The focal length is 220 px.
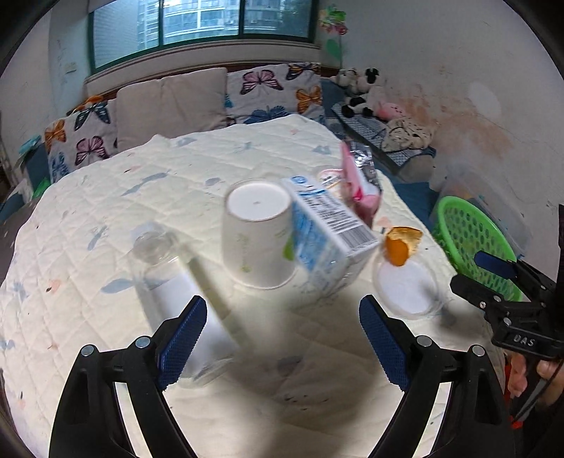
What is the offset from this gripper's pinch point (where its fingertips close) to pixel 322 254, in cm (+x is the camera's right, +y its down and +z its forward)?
(3.4, -2.2, 4.7)

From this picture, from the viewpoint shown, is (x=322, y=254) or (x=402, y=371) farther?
(x=322, y=254)

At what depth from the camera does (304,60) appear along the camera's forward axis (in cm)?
143.9

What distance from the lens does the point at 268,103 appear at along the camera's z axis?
0.93 metres

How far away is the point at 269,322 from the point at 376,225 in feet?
0.61

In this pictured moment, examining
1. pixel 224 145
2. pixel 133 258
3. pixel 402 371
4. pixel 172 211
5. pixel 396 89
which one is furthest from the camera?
pixel 396 89

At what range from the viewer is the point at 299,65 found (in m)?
0.89

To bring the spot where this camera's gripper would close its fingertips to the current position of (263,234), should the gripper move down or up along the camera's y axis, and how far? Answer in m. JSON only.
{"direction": "up", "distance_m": 0.039}

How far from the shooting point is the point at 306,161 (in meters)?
0.36

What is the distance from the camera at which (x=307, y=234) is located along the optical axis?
189 millimetres

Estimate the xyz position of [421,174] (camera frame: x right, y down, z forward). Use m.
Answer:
(0.698, -0.327, 0.886)

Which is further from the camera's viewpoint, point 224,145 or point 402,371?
point 224,145

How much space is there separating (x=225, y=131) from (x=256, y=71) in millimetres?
709

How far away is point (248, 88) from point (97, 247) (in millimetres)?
1002

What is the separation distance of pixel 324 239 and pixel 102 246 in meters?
0.28

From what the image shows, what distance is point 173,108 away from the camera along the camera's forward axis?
0.79 m

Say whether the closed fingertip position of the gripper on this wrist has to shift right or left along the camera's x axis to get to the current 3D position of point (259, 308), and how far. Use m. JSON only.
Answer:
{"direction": "left", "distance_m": 0.020}

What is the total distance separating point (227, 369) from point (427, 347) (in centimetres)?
14.9

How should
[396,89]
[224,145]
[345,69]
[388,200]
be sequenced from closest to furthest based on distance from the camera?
[388,200], [224,145], [396,89], [345,69]

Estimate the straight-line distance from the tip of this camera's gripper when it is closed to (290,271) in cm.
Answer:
7.7

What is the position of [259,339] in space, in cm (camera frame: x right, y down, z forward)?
(-1.8, 8.5, 17.0)

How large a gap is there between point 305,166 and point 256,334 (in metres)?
0.28

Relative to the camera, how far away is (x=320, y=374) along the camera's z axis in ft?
0.50

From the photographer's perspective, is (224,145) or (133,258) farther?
(224,145)

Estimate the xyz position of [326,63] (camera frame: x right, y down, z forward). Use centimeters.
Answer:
(38.4, -151.1, 138.0)

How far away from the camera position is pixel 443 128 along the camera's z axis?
0.76 metres

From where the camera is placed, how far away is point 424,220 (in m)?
0.75
